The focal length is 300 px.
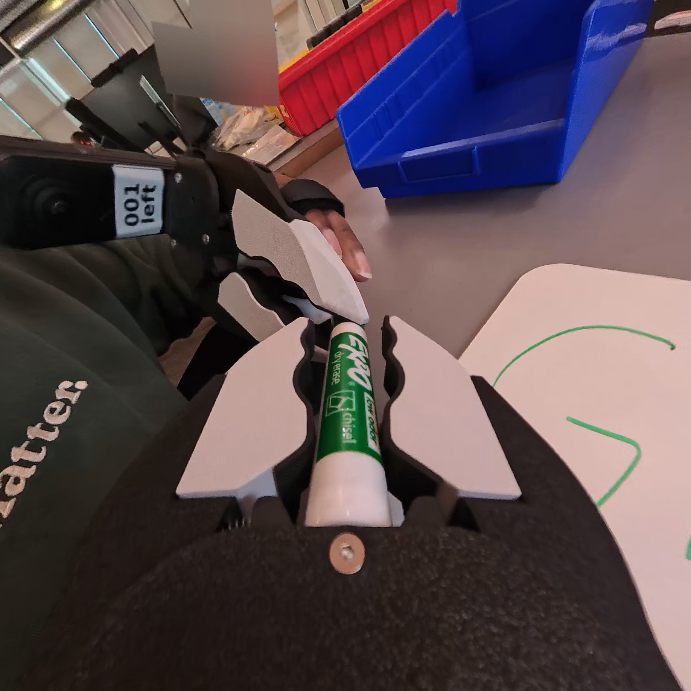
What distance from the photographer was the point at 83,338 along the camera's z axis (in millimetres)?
236

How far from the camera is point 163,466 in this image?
0.068 m

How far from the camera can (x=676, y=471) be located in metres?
0.117

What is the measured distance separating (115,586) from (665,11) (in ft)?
2.129

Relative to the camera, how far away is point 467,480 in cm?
6.5

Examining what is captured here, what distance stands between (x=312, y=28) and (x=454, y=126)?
6.589 meters

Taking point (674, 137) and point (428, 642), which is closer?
point (428, 642)

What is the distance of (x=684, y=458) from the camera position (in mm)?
118

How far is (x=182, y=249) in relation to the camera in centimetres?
19.0

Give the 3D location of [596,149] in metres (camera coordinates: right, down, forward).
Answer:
(0.212, -0.166, 0.252)

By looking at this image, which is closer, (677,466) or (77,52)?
(677,466)

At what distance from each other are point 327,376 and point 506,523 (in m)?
0.063

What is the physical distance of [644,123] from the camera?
0.803ft

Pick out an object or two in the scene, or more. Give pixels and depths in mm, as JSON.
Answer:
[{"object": "blue bin", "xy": [494, 97], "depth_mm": 400}, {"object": "green-and-white marker", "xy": [347, 421], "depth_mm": 79}, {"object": "red bin", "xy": [357, 58], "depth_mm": 580}, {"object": "whiteboard", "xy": [572, 370], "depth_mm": 156}]

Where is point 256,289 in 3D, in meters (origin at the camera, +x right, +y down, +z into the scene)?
(-0.049, -0.031, 0.165)

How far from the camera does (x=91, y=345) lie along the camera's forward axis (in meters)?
0.237

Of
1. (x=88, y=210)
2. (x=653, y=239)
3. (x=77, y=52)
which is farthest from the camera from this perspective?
(x=77, y=52)

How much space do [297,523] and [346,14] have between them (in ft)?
3.604
